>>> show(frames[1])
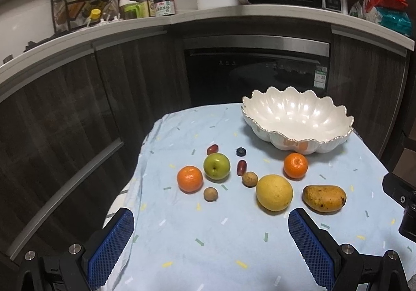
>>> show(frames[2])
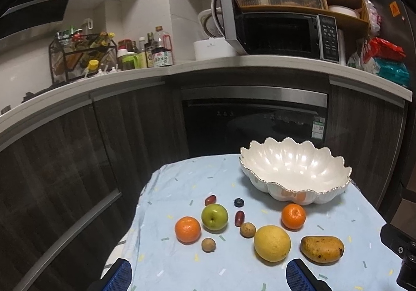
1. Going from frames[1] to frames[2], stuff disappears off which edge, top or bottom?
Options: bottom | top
bottom
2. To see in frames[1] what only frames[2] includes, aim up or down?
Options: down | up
up
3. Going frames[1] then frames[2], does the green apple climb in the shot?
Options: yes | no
no
